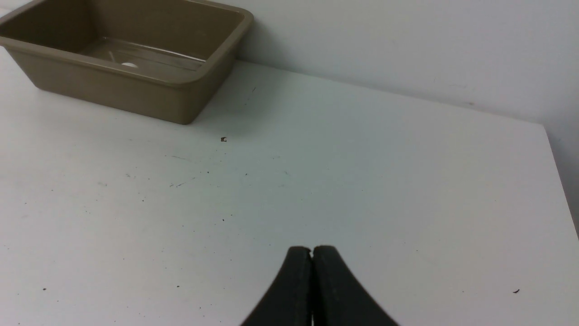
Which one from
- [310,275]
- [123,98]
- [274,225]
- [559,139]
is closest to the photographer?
[310,275]

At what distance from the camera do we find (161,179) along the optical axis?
0.492 m

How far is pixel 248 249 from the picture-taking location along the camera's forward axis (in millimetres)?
432

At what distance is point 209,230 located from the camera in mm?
444

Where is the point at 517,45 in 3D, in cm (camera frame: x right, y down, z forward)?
(31.2, -17.8, 58.7)

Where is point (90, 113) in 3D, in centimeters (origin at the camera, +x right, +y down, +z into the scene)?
(-28.5, -7.7, 56.5)

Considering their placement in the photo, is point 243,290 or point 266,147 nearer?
point 243,290

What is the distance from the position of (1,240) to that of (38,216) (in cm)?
4.0

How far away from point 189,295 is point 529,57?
558 millimetres

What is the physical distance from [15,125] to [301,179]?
1.242ft

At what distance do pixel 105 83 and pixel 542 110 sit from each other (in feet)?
2.098

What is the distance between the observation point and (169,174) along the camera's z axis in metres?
0.499

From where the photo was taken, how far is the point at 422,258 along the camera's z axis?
445 mm

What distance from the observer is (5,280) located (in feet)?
1.253

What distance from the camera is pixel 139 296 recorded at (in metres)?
0.383

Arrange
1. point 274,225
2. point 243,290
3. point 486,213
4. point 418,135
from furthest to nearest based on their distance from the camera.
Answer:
1. point 418,135
2. point 486,213
3. point 274,225
4. point 243,290

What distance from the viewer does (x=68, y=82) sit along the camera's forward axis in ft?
1.819

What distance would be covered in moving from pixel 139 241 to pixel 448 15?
19.78 inches

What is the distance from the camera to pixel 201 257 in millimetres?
419

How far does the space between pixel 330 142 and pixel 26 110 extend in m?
0.415

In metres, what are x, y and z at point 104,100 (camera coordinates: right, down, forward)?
(-0.267, -0.096, 0.568)

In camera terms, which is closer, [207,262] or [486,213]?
[207,262]

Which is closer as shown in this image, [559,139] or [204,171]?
[204,171]
